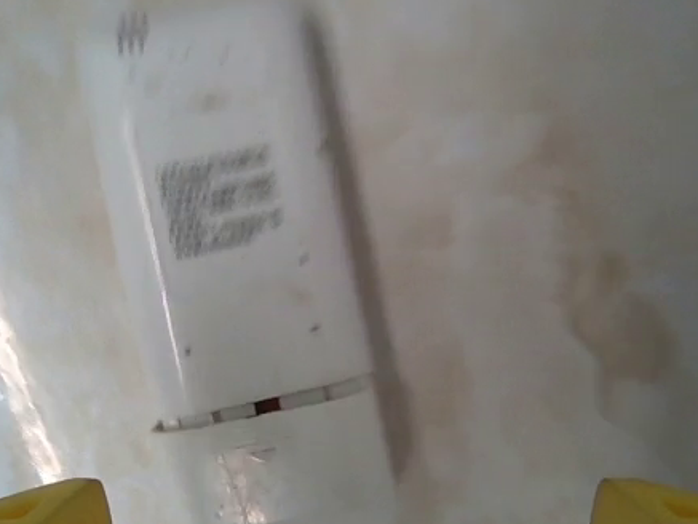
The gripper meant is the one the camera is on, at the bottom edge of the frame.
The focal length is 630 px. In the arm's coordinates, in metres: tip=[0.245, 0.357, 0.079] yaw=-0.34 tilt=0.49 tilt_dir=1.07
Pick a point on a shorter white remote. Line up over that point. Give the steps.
Shorter white remote: pixel (245, 269)
Spot straight below the gripper: (330, 430)
Gap right in the picture ≈ -0.020 m
Gap up in the picture ≈ 0.038 m
Picture right, in the arm's axes = (cos(yaw), sin(yaw)) = (cos(-0.34), sin(-0.34)) = (0.943, -0.333)
Picture up, in the arm's axes = (-sin(yaw), cos(yaw)) = (0.333, 0.943)
Move = gap right × picture right + gap up × picture up = -0.020 × (0.943, -0.333) + 0.038 × (0.333, 0.943) = (-0.006, 0.042) m
Goal = tip + move = (0.245, 0.357) + (-0.006, 0.042) = (0.239, 0.399) m
Length of the move = √((-0.006)² + 0.042²) = 0.042 m
Lined up before moving (within 0.02 m)? 0.042 ≥ 0.02, so no
